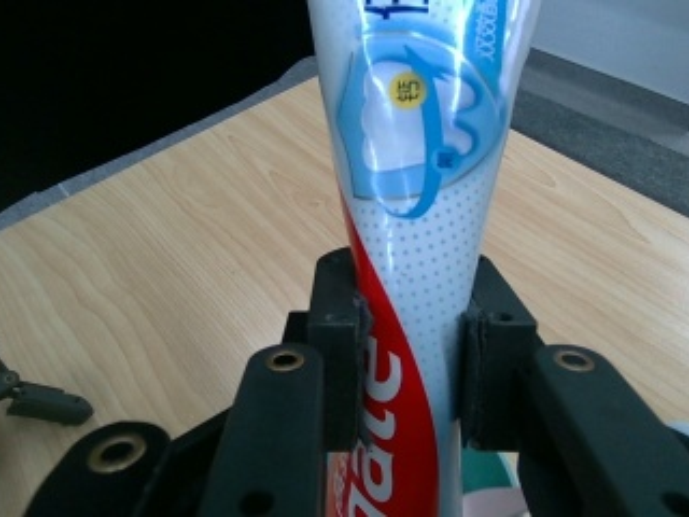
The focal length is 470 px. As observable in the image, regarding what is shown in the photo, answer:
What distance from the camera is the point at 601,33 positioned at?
139.3 cm

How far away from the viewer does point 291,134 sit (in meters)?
0.461

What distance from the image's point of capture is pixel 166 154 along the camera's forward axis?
0.457 meters

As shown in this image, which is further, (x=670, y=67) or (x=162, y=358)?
(x=670, y=67)

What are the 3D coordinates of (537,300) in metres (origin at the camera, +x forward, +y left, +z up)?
(0.321, -0.134, -0.029)

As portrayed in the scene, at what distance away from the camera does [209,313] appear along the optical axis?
1.095 feet

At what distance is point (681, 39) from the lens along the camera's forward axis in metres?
1.255

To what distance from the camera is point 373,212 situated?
7.5 centimetres

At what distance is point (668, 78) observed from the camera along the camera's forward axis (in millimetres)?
1329

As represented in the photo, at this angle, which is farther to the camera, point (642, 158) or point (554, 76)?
point (554, 76)

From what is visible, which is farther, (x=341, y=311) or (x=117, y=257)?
(x=117, y=257)

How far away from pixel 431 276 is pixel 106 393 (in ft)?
0.949

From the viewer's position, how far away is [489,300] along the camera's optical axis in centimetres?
8.1

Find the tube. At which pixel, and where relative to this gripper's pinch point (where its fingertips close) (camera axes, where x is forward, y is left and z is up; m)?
(418,216), offset (-0.038, 0.001, 0.013)

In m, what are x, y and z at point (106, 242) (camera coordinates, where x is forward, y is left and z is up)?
(0.386, 0.193, 0.013)

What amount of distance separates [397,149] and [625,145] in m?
1.539

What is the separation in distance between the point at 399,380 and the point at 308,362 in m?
0.019
